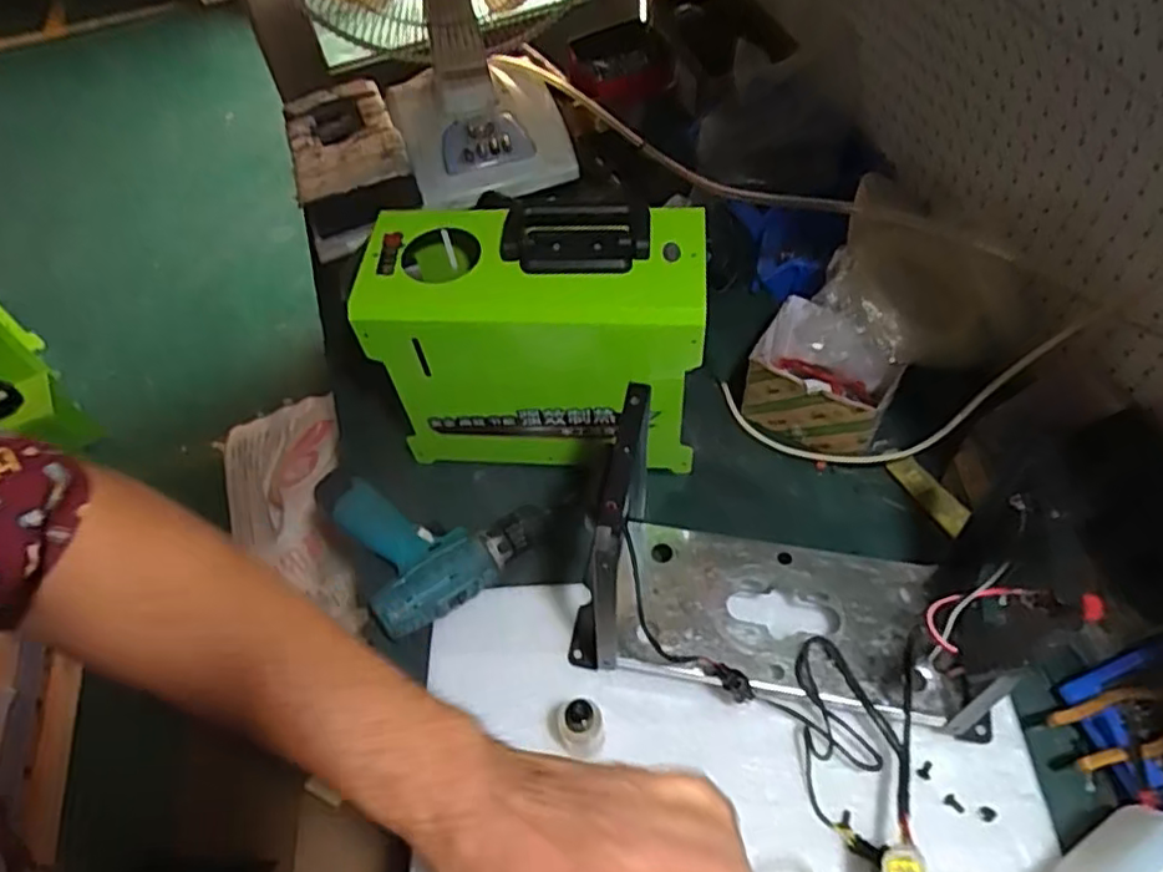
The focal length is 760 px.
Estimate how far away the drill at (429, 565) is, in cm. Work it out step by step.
Edge pixels: (327, 514), (544, 514)
Physical span: about 21.8 cm
Span in the image = 544 - 327 = 217 px
Depth = focal length * physical span / span in the image = 760 * 21.8 / 217 = 76.4 cm
